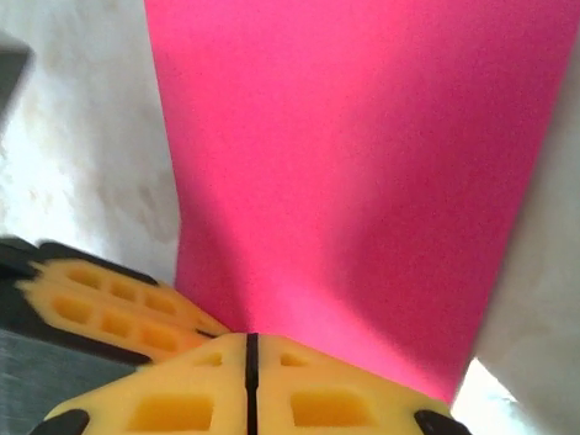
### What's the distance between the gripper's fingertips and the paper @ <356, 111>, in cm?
Estimated at 5.4 cm.

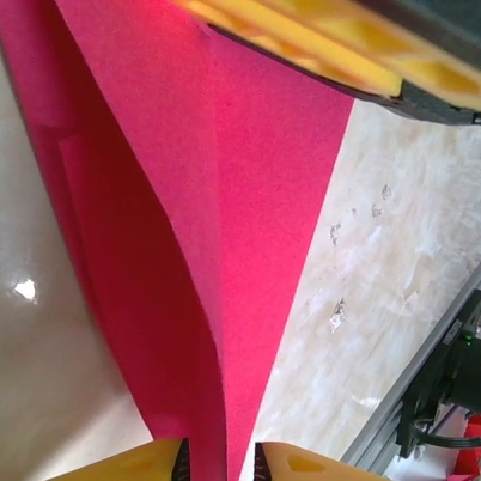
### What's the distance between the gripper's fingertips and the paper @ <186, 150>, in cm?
Estimated at 6.1 cm.

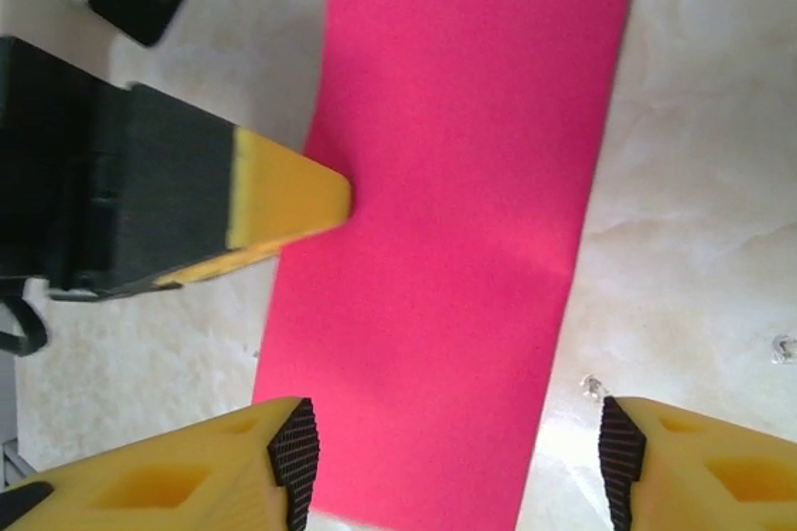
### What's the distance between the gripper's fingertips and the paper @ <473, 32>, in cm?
Estimated at 11.9 cm.

